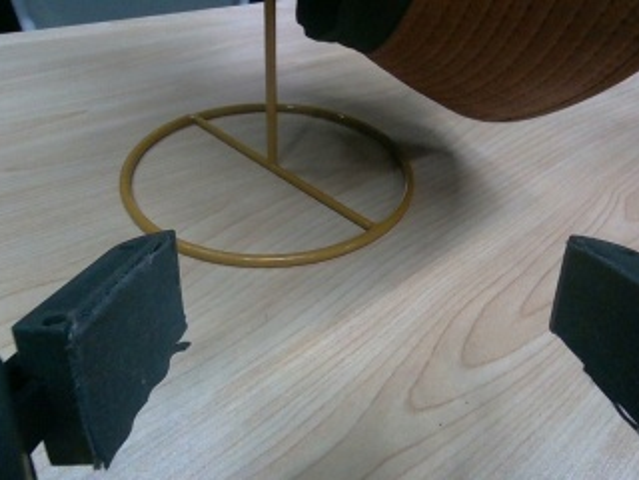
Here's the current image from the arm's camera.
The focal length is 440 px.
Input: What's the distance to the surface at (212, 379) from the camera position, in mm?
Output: About 145 mm.
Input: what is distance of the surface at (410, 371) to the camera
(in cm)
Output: Around 15.2 cm.
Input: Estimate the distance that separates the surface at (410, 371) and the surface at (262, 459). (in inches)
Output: Just about 2.3 in.
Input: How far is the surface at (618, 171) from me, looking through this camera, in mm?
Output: Its depth is about 269 mm.
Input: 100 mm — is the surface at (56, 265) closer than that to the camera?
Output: No.
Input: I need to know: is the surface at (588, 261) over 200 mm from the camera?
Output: No.
